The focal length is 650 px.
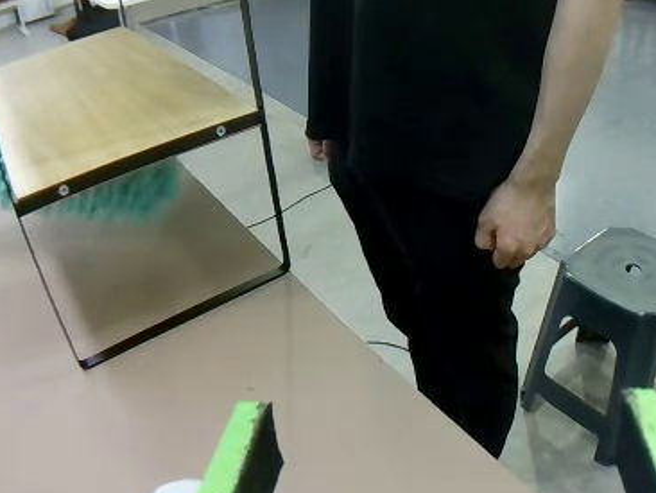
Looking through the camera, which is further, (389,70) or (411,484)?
(389,70)

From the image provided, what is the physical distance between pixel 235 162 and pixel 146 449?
2.285 meters

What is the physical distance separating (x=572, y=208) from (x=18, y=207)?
6.765ft

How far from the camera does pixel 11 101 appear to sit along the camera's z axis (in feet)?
1.992

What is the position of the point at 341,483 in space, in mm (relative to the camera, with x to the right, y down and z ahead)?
(6, 156, 407)

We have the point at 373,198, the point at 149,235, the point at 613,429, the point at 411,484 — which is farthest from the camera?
the point at 613,429

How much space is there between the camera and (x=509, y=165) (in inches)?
27.73

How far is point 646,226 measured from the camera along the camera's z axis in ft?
6.659

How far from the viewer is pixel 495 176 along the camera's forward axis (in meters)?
0.710

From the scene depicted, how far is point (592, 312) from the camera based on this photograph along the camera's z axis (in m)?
1.196

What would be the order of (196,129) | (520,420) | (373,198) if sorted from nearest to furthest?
(196,129)
(373,198)
(520,420)

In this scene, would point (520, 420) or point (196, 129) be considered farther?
point (520, 420)

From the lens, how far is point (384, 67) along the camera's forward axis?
681 mm

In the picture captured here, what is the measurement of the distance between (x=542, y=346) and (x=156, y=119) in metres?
1.082

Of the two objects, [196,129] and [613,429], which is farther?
[613,429]

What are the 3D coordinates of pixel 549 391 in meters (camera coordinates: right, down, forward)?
(0.503, 0.341, 1.403)

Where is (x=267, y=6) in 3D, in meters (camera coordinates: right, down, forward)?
(-0.481, -1.780, 4.589)

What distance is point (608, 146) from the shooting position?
2.520 m

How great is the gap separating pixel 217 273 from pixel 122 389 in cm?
15.8

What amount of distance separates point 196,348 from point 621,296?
0.912m

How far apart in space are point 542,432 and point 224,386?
3.611 ft

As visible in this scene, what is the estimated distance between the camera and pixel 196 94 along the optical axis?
554 millimetres

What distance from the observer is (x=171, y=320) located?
0.550 meters
